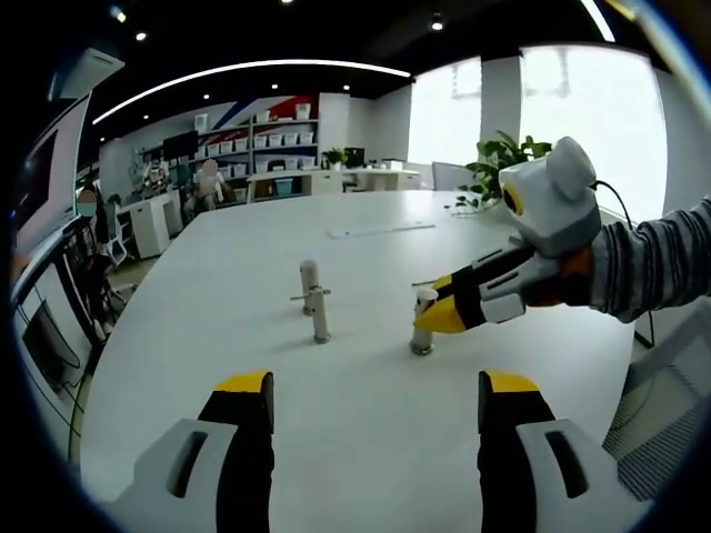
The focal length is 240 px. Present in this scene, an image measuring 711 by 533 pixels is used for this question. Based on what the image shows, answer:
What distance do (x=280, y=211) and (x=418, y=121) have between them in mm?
4186

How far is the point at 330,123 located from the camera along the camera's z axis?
473.2cm

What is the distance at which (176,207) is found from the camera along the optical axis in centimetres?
263.9

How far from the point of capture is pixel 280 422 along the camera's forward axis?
147 millimetres

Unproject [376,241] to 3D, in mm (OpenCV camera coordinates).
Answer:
(13, -66, 505)

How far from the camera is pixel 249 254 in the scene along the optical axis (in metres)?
0.430

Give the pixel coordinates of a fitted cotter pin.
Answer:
[306, 295]

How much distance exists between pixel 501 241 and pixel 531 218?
0.500 m

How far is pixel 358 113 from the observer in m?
4.935

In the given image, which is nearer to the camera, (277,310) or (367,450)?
(367,450)

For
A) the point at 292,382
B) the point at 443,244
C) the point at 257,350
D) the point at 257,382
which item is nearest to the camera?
the point at 257,382

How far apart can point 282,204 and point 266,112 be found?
4901mm

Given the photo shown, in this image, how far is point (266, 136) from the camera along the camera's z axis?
13.459 feet

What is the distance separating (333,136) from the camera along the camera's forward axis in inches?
192.06

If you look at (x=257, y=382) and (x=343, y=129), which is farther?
(x=343, y=129)

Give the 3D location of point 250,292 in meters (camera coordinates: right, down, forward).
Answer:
(-0.174, 0.030, 0.310)

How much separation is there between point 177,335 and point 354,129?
6.074 metres

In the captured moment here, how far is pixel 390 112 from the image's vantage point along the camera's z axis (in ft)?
14.628
